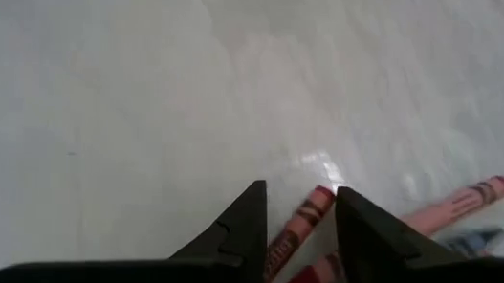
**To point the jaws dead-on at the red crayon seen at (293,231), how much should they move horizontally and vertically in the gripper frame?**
About 4 millimetres to the left and 6 millimetres down.

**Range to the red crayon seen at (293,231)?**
I'd say 102 millimetres.

